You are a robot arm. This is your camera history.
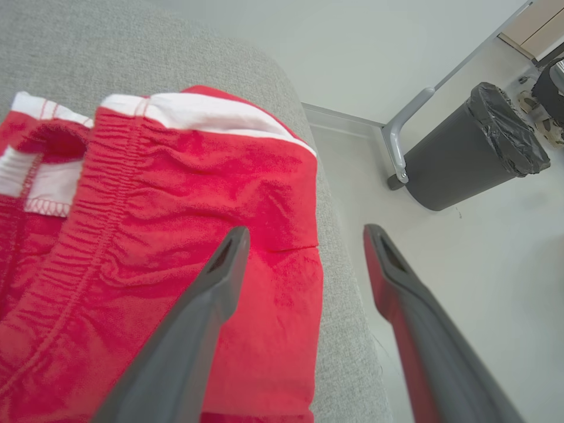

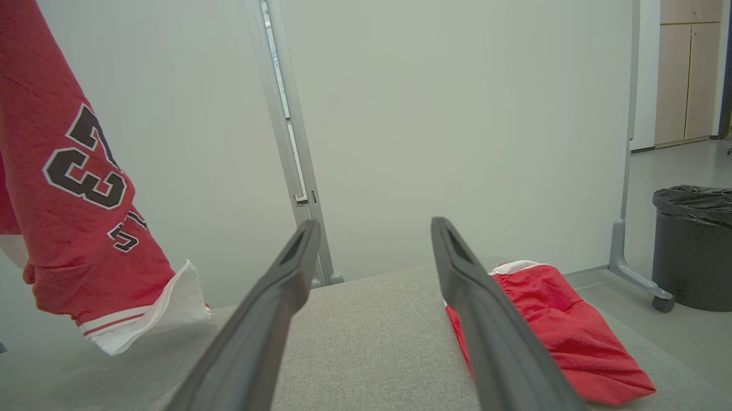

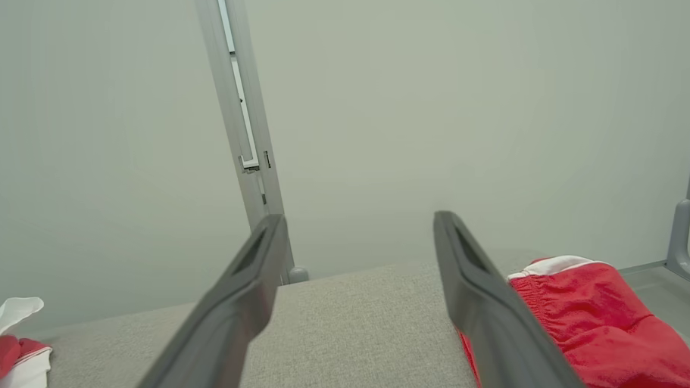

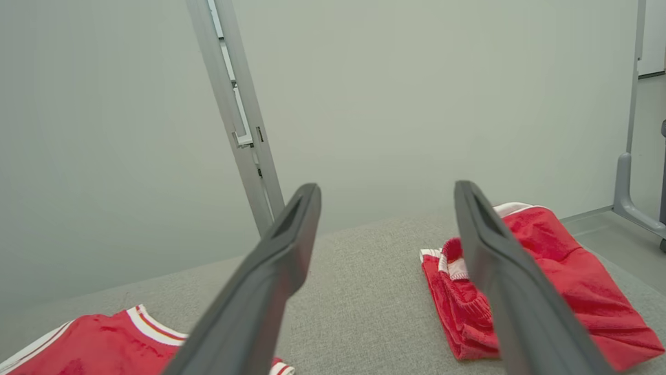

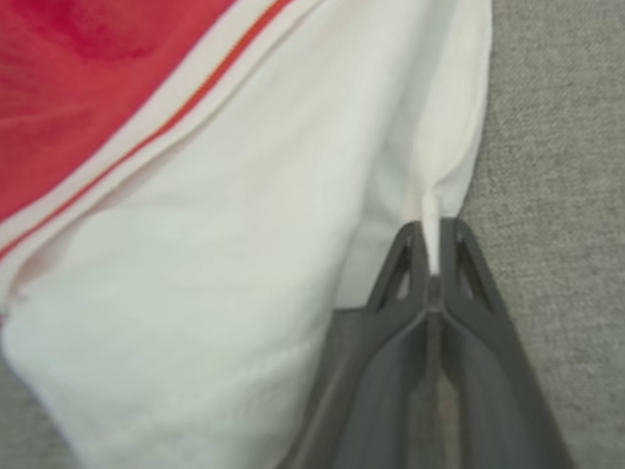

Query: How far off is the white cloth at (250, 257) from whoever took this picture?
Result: approx. 9 cm
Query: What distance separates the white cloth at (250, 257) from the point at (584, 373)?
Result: approx. 6 cm
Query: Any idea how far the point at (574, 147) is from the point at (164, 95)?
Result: approx. 9 cm
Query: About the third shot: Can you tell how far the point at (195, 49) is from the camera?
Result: approx. 66 cm
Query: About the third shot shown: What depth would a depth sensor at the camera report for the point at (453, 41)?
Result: approx. 72 cm
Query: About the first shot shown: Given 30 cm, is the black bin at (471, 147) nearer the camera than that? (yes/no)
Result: no
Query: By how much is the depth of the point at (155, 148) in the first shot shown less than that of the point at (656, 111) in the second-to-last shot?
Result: 178 cm
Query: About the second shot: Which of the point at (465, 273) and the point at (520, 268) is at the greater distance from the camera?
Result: the point at (520, 268)
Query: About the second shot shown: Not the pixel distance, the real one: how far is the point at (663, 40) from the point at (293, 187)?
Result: approx. 358 cm
